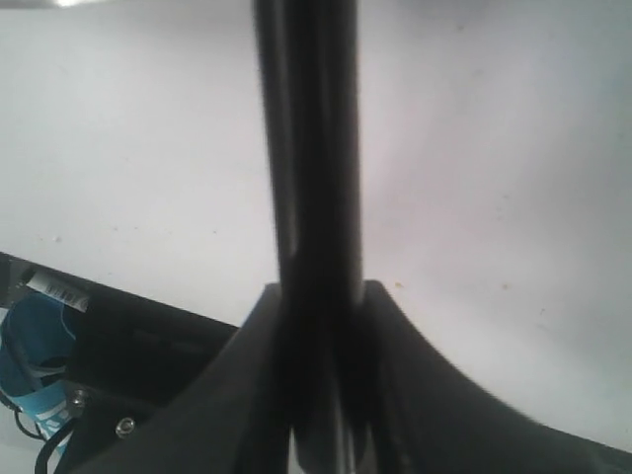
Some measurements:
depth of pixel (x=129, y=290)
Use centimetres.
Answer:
That's 18.3 cm.
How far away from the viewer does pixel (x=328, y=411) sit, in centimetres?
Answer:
Around 10.1 cm.
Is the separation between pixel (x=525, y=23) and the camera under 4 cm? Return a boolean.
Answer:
false
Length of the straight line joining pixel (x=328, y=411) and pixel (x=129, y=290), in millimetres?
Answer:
They're about 110 mm apart.
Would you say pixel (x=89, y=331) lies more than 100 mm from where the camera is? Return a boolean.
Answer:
true
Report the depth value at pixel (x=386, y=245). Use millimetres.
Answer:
That's 137 mm.
